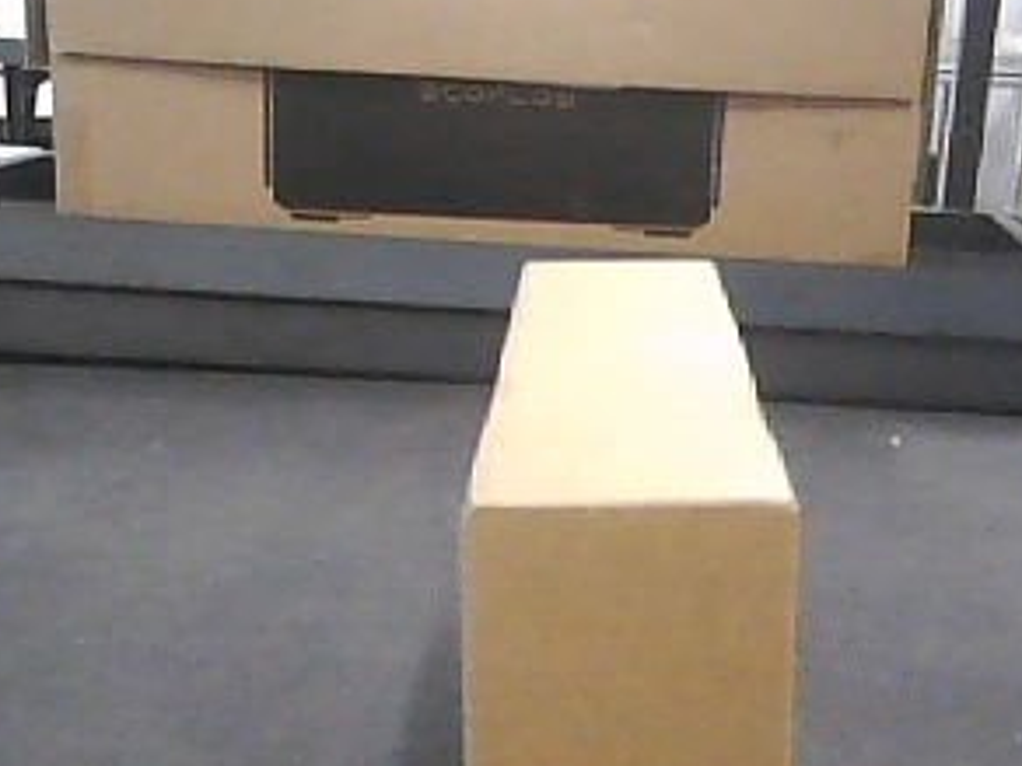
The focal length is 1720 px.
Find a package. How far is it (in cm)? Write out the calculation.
Location: (323, 15)
Edges: (42, 4), (926, 58)
Size in pixels = √((926 - 42)² + (58 - 4)²) = 886 px
Actual size ≈ 47.8 cm
Depth = focal length × actual size / size in pixels = 1720 × 47.8 / 886 = 92.8 cm
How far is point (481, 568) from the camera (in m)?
0.272
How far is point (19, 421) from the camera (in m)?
0.837
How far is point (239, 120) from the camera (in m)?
0.928
